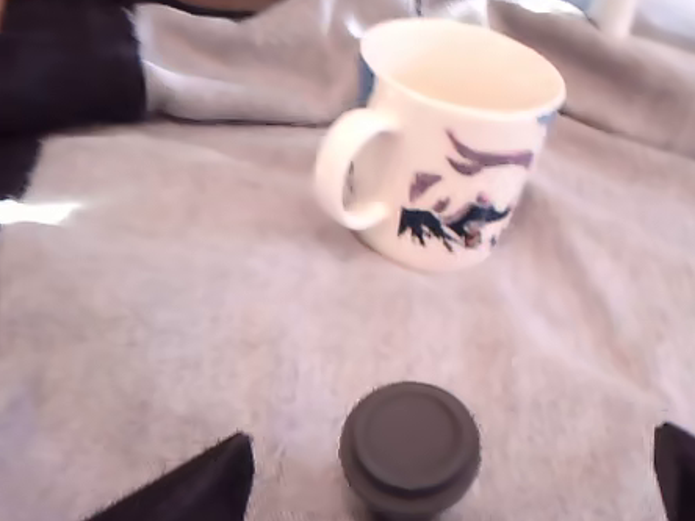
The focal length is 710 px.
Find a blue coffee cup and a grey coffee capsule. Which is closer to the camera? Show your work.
Blue coffee cup: at (446, 143), depth ≈ 25.5 cm
Grey coffee capsule: at (410, 454), depth ≈ 17.7 cm
Depths: 17.7 < 25.5
Closer: grey coffee capsule
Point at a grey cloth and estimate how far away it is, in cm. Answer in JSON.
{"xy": [669, 318], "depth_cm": 30.0}
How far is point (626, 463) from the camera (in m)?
0.232
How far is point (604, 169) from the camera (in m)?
0.389
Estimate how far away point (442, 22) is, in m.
0.296
